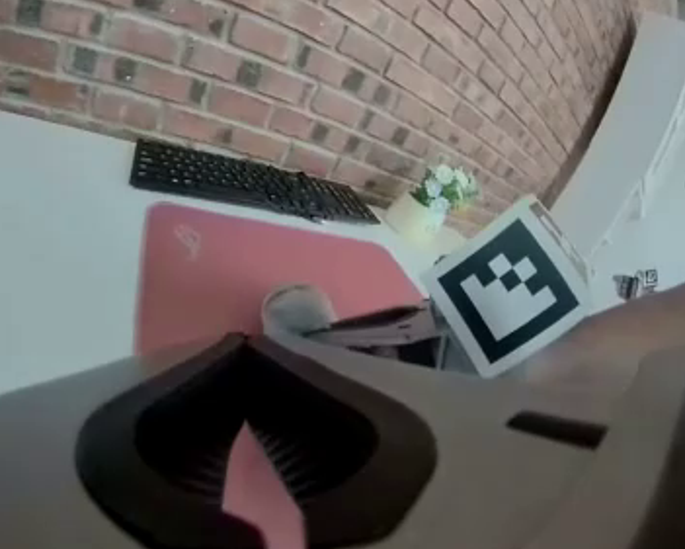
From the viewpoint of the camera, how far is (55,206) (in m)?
0.20

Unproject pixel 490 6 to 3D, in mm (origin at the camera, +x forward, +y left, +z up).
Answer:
(493, -384, 546)

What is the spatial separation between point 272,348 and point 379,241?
18.63 inches

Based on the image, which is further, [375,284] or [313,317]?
[375,284]

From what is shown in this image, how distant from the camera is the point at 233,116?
417 mm

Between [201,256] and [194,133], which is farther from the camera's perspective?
[194,133]

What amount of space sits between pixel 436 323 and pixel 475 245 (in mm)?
52

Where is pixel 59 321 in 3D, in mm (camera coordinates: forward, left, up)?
(150, 191, -48)

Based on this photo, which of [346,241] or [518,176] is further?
[518,176]

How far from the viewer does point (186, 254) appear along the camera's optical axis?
26.9 cm

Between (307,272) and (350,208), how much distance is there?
0.22 m

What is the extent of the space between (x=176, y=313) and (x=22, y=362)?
4.79 inches

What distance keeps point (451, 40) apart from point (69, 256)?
29.55 inches

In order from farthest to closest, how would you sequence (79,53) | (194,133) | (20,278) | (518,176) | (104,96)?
(518,176) > (194,133) > (104,96) > (79,53) > (20,278)

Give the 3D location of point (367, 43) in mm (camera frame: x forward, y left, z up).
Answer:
(437, -73, 400)

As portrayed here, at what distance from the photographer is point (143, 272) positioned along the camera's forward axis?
0.22 meters

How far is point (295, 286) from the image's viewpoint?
26.0cm

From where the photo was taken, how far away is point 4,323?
0.391ft

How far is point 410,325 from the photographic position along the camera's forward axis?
7.97 inches

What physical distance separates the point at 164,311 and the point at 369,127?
53.2cm

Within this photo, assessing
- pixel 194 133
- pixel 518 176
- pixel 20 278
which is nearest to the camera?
pixel 20 278

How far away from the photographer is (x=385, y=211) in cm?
71.5

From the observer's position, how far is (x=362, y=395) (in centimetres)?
7.9
